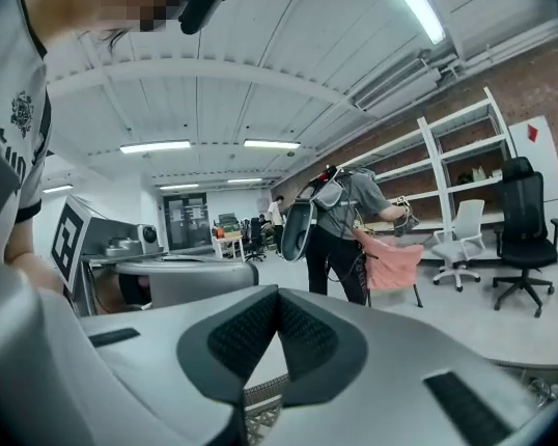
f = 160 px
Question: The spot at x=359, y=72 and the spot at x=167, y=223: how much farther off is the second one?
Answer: 3.18 metres

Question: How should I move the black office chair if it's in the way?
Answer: Roll it gently by the backrest.

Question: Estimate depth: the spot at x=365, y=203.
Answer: 1.02 metres

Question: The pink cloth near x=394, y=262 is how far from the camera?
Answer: 1.08 metres

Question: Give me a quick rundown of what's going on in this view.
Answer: It's a wide-angle view of a bright indoor workspace with a white ceiling, strip lights and a brick wall on the right. A few people are around, including one in the middle wearing bulky gear on their back. The dark gripper jaws are in the foreground, with furniture and equipment further back.

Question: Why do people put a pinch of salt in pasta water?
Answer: It seasons the pasta as it cooks.

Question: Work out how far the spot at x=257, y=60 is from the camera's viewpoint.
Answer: 1.18 metres

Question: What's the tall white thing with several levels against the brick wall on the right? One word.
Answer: Shelf

